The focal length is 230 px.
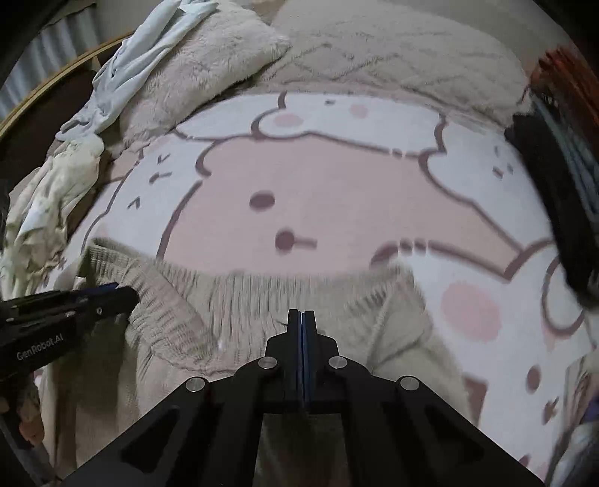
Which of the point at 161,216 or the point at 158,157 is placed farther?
the point at 158,157

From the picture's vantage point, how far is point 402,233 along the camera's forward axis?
0.581 ft

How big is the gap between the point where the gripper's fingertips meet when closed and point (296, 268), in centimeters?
4.9

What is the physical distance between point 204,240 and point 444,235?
0.210 meters

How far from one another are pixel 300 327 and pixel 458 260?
14.3 cm

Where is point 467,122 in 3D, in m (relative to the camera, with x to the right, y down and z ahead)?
(0.287, -0.233, 0.272)

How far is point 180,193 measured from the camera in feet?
0.750

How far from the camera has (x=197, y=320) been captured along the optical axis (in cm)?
14.6

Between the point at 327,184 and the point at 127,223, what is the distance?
0.237m

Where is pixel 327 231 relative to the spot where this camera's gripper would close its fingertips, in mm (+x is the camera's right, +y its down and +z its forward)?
(20, -57, 55)

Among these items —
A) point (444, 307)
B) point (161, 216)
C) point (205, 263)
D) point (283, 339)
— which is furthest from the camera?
point (161, 216)

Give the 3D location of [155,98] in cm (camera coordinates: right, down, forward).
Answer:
(-26.0, -28.2, 27.6)

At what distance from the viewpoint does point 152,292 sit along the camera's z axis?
0.146 m

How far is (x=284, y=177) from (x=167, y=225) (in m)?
0.130

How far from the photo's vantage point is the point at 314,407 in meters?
0.065

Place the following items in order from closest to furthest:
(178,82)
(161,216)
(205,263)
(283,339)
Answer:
(283,339) → (205,263) → (161,216) → (178,82)

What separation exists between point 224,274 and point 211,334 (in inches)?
1.92

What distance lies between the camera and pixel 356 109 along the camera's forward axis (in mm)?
287

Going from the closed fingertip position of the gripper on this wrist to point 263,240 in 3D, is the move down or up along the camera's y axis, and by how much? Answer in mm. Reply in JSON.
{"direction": "up", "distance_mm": 50}

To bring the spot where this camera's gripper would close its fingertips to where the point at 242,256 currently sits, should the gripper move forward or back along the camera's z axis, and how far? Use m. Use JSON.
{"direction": "forward", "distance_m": 0.050}

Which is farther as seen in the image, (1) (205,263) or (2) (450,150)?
(2) (450,150)

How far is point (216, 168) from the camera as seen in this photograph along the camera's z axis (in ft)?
0.794

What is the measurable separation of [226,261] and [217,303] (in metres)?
0.038

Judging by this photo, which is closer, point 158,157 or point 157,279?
point 157,279

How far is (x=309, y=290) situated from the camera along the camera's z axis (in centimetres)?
15.0

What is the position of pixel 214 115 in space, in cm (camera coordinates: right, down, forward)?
(-15.1, -24.5, 32.5)

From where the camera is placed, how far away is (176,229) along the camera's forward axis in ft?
0.663
